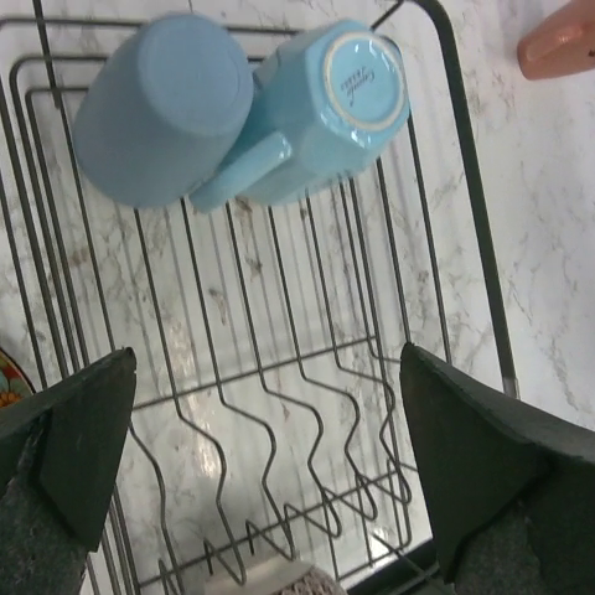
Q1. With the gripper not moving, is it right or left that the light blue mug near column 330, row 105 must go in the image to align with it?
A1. left

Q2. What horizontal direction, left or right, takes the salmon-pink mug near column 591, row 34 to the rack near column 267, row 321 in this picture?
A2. left

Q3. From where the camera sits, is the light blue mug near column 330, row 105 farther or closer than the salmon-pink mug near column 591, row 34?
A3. closer

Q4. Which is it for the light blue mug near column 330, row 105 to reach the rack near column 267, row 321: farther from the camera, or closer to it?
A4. farther

